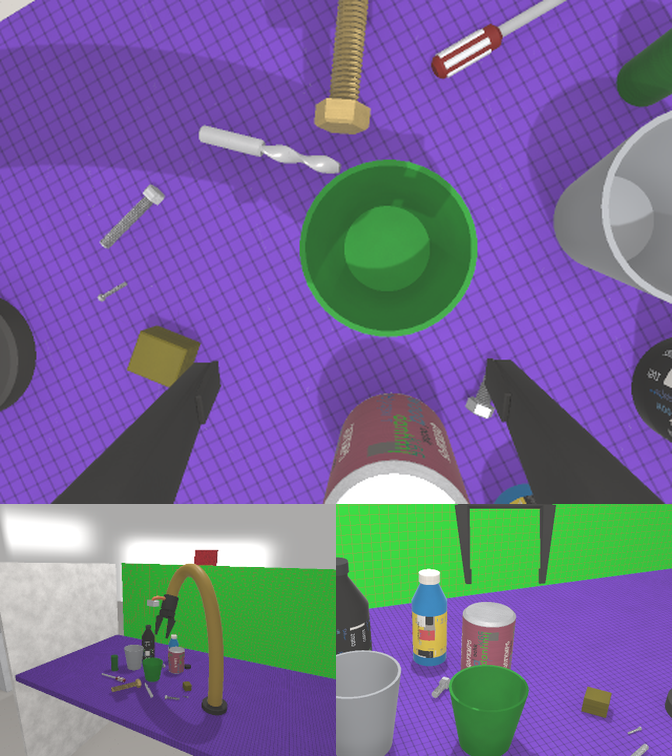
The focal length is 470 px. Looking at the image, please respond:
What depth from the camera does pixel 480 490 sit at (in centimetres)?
31.3

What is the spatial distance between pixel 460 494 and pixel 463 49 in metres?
0.254

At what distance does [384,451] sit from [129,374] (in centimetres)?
20.5

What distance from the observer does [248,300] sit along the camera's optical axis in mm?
329

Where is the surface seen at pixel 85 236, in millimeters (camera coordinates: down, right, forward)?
(-11, -180, 342)

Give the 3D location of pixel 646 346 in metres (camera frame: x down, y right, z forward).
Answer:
(0.061, 0.201, 0.302)

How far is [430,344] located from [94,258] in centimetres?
24.5

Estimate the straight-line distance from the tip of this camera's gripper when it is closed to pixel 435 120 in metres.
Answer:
0.230

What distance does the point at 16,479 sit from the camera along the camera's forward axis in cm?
34.8

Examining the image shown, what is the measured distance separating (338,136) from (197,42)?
0.121 metres

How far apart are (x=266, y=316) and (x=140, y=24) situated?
0.225 m

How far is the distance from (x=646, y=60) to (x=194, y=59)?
0.287m

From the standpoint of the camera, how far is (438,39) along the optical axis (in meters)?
0.315

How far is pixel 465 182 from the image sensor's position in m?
0.313

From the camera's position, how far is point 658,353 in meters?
0.290

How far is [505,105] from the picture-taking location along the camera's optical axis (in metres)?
0.310

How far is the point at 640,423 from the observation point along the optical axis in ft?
0.992

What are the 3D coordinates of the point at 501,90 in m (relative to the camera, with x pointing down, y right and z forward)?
(-0.107, 0.110, 0.311)

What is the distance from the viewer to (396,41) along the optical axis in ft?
1.043
